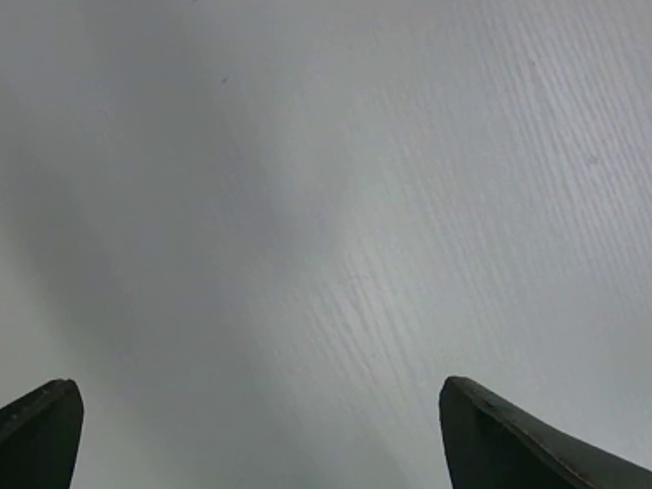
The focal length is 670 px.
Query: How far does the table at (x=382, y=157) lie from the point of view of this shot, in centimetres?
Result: roughly 29.8 cm
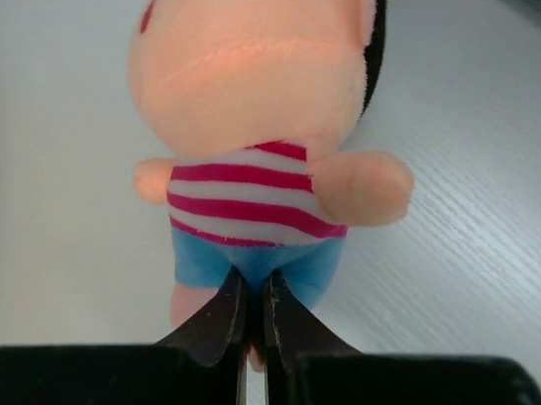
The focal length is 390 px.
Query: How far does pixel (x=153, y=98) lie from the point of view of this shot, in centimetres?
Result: roughly 12.4 cm
